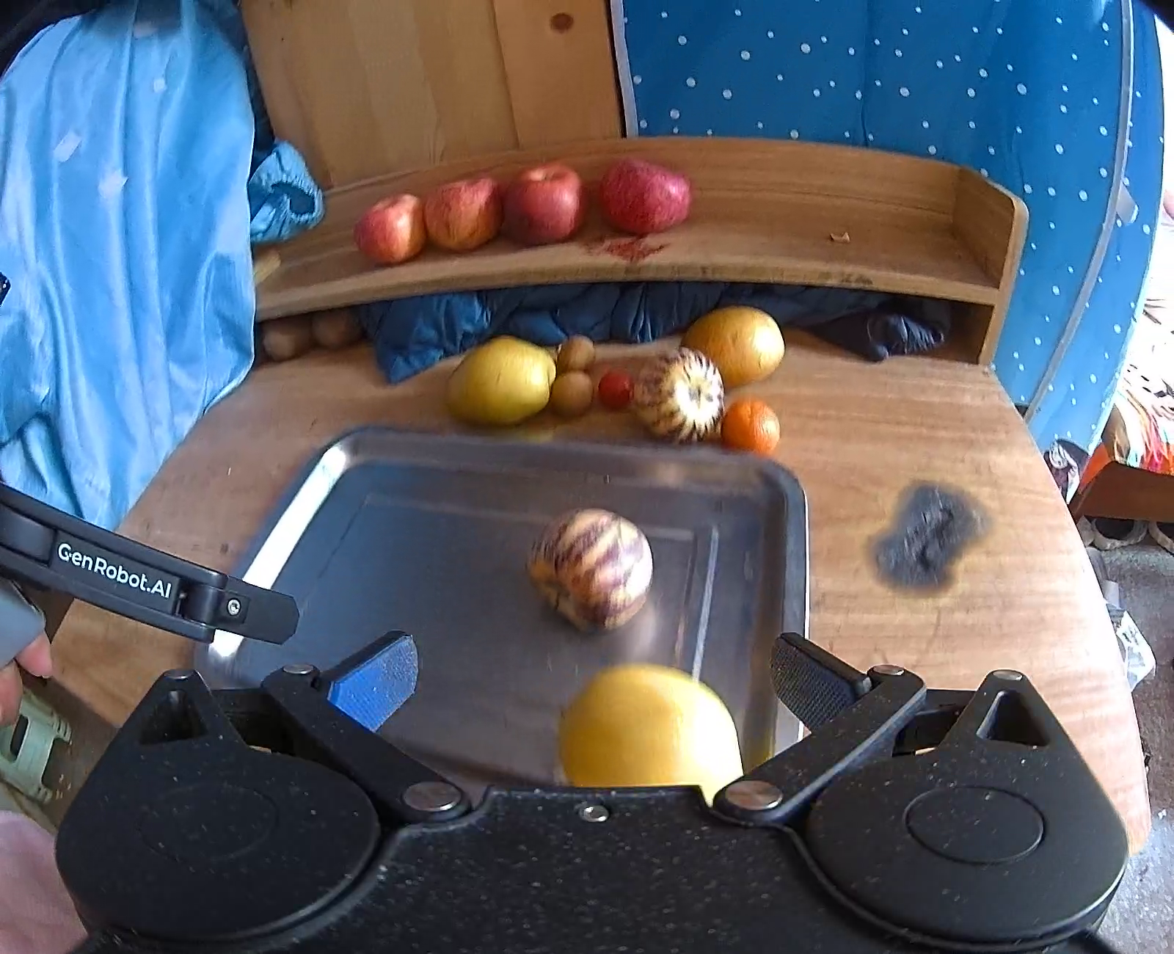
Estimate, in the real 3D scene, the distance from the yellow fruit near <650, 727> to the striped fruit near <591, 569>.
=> Close to 7.2 cm.
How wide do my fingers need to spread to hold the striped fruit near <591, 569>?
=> 5.1 cm
